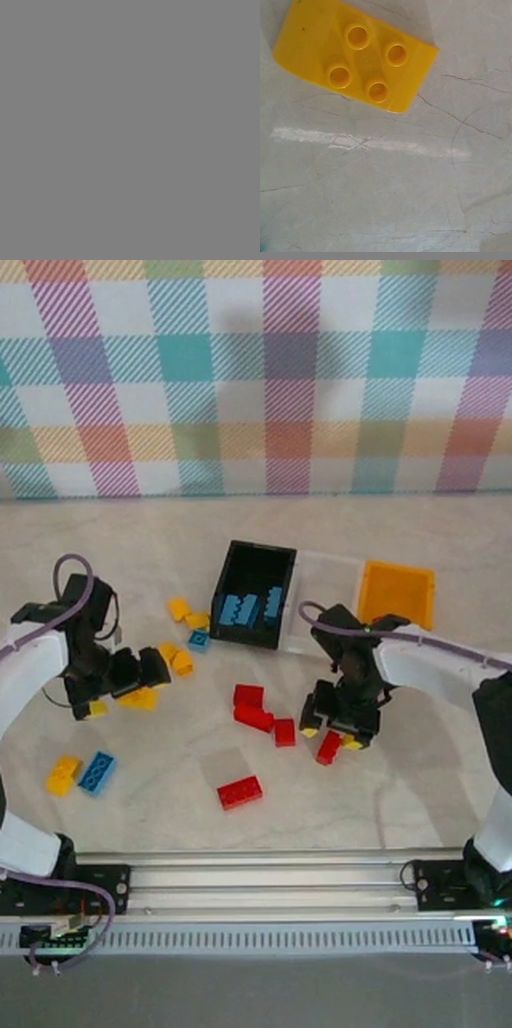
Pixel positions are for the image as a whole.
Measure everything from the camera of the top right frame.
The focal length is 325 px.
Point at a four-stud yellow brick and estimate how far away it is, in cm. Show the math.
Pixel: (356, 58)
Edges: (284, 20), (419, 88)
Size in pixels = √((419 - 284)² + (88 - 20)²) = 151 px
True size ≈ 5.9 cm
Depth = focal length · true size / size in pixels = 325 · 5.9 / 151 = 12.7 cm
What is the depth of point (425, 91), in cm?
15.6
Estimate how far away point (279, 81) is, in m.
0.135
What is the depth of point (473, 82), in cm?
16.2
